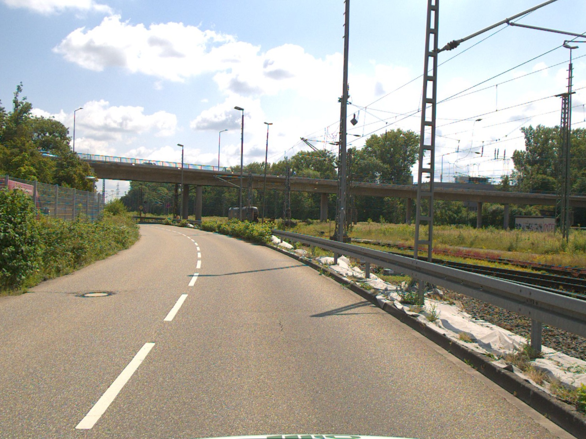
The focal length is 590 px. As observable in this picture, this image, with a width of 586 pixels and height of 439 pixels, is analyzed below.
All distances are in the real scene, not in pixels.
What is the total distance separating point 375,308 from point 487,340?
3.19m

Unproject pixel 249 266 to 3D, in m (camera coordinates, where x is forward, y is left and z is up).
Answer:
(17.94, 1.33, -1.37)

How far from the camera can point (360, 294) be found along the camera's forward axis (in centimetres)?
1178

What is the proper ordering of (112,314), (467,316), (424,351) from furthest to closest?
1. (467,316)
2. (112,314)
3. (424,351)

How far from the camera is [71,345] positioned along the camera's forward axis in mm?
6879

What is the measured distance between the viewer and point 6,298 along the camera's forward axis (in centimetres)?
1063

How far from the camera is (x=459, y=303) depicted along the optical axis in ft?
40.2

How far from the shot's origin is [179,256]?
21719mm

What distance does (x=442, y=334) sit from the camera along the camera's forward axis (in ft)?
24.5

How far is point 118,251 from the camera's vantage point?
23694mm

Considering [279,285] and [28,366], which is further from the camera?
[279,285]

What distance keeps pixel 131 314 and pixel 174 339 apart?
222cm

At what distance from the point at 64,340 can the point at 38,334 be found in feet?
2.18

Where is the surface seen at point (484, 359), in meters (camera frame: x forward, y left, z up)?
(6.22, -2.00, -1.40)

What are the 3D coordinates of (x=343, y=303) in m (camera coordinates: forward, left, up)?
(10.60, -0.90, -1.43)

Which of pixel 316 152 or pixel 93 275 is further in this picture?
pixel 316 152

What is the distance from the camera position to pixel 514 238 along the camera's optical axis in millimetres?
43670

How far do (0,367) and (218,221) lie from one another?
45544 mm

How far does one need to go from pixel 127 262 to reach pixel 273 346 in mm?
13007

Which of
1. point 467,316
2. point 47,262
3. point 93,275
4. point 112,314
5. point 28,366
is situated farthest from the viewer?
point 93,275

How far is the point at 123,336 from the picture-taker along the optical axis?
24.5 feet

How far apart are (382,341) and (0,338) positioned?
4760 millimetres

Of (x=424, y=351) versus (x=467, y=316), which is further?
(x=467, y=316)
